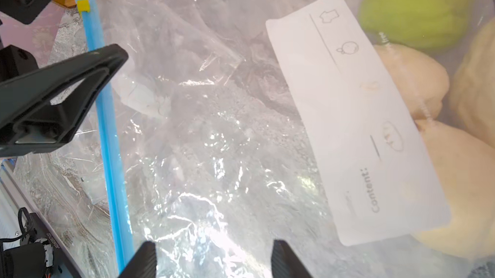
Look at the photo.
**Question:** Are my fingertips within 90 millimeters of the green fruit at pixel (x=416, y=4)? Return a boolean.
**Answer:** False

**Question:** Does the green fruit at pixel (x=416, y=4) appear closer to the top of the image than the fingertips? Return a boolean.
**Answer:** True

